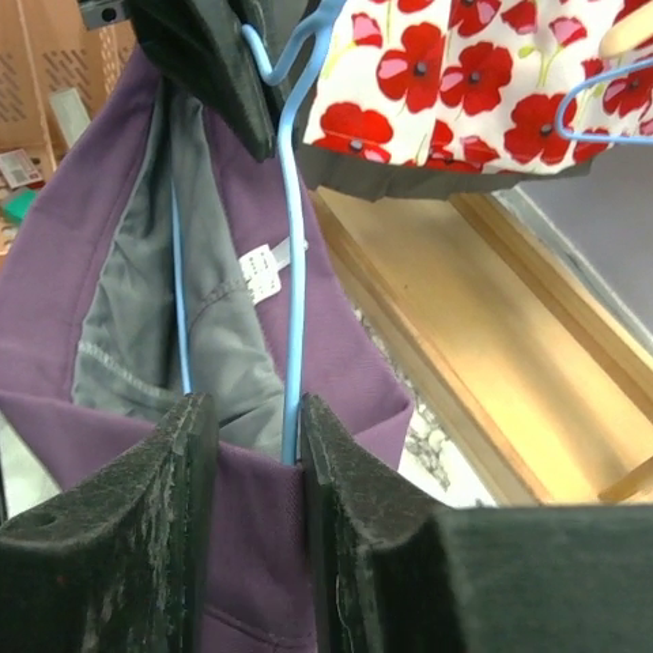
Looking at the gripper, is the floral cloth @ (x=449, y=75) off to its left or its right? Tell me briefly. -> With the gripper as reference, the floral cloth @ (x=449, y=75) sits to the right.
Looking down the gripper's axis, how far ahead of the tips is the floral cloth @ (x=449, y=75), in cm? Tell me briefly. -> The axial distance from the jaws to the floral cloth @ (x=449, y=75) is 38.0cm.
